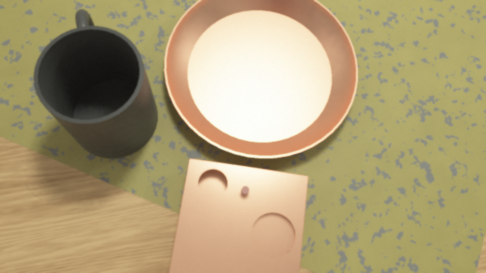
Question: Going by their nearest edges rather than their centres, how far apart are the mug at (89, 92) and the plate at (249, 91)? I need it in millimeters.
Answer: 14 mm.

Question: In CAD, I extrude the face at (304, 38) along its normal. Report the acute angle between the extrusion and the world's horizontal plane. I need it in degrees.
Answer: 90 degrees.

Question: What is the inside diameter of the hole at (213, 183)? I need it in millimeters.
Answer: 25 mm.

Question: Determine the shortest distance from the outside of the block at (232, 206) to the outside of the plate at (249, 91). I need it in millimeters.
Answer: 11 mm.

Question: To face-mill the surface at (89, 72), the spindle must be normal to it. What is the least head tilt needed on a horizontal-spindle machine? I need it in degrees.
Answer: 0 degrees.

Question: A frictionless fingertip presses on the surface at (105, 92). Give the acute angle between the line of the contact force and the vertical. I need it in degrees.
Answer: 0 degrees.

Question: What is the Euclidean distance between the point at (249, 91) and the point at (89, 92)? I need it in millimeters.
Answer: 148 mm.

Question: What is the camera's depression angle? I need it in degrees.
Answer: 72 degrees.

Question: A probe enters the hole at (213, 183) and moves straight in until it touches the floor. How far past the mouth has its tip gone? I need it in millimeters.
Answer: 13 mm.

